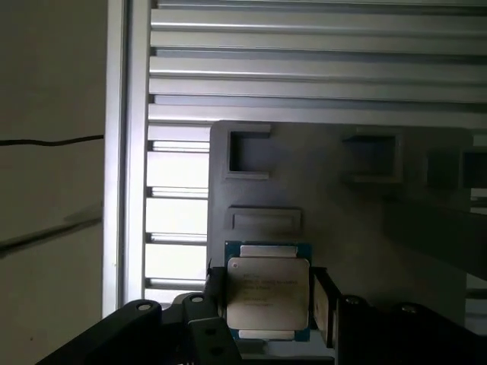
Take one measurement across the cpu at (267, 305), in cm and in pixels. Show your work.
True size ~ 4.8 cm
Edges: (267, 339), (268, 243)
Apparent size = sqrt((268 - 267)**2 + (339 - 243)**2) = 96 px
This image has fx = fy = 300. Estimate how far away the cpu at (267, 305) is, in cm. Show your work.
Distance = focal length * true size / apparent size = 300 * 4.8 / 96 = 15.0 cm
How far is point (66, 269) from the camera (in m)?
1.096
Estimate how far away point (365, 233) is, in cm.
24.9
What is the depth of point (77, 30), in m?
1.061
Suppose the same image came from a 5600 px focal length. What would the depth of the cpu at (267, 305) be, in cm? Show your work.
Distance = focal length * true size / apparent size = 5600 * 4.8 / 96 = 280.0 cm
